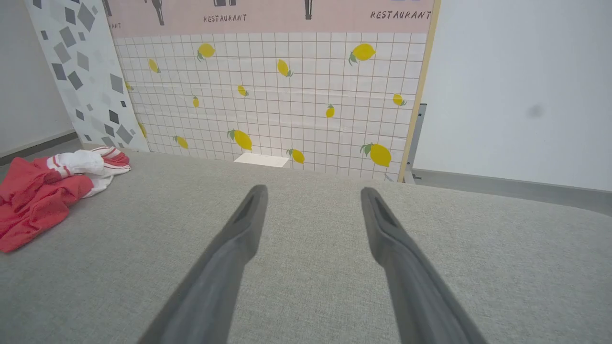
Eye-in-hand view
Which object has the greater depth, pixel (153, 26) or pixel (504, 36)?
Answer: pixel (153, 26)
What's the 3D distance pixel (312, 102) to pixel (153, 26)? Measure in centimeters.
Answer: 70.9cm
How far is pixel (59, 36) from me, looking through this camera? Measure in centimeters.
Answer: 105.3cm
